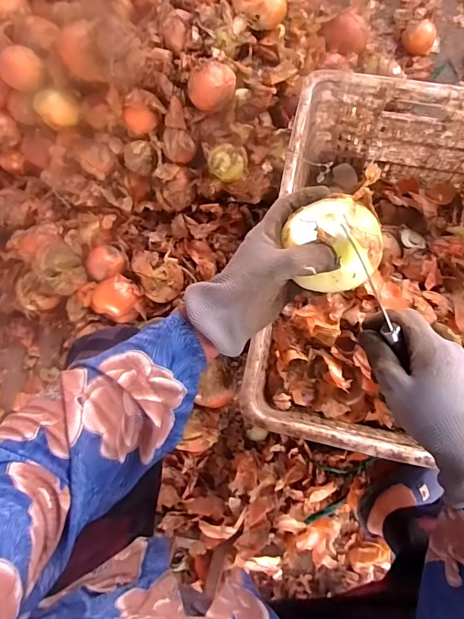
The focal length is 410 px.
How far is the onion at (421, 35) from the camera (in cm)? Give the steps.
Edges: (421, 19), (421, 56)
Real size ≈ 8.3 cm
Apparent size = 56 - 19 = 37 px
Distance = focal length * real size / apparent size = 410 * 8.3 / 37 = 92.0 cm
